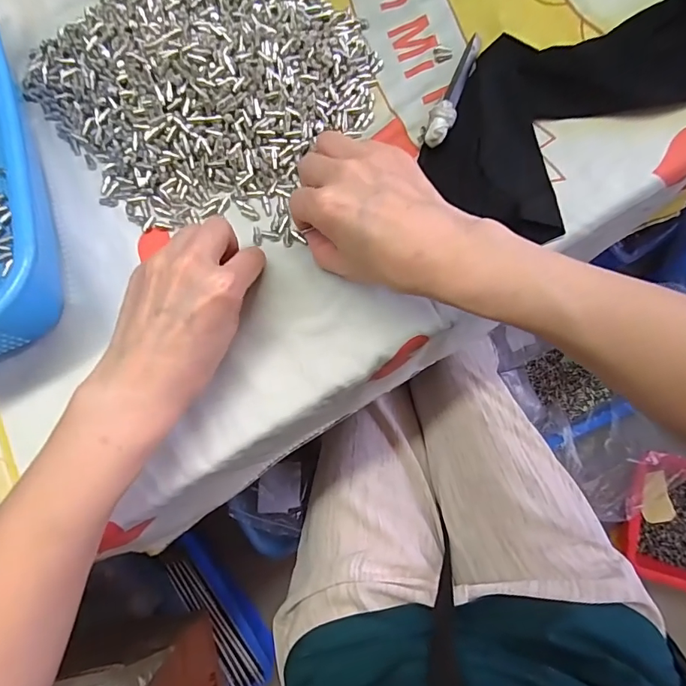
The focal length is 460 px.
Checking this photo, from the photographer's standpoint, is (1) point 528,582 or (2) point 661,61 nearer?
(2) point 661,61

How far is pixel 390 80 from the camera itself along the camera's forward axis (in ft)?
1.11

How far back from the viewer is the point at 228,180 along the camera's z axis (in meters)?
0.32

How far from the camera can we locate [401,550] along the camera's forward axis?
0.43m

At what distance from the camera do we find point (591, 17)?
338 mm

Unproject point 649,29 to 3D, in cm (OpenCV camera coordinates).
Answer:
(21.7, -22.2, 32.3)

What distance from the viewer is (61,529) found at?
0.21m

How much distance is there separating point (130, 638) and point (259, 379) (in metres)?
0.55

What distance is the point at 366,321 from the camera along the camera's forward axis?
29.0cm

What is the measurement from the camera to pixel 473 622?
0.36 m

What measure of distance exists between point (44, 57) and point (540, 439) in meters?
0.55

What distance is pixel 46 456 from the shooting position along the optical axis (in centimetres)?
22.1

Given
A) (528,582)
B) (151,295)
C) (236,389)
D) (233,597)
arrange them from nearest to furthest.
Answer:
(151,295) → (236,389) → (528,582) → (233,597)

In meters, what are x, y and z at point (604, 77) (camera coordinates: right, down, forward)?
(0.185, -0.188, 0.323)

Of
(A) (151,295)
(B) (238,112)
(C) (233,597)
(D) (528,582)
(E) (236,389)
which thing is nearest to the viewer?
(A) (151,295)

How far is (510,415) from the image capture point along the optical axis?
1.549ft

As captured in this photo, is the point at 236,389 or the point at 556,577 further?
the point at 556,577

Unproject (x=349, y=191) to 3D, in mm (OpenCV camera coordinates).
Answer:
(3, -79, 237)

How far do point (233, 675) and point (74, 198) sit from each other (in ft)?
2.77

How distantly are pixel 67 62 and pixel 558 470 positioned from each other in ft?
1.81

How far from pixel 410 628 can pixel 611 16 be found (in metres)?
0.50

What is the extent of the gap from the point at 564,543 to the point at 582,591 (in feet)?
0.13
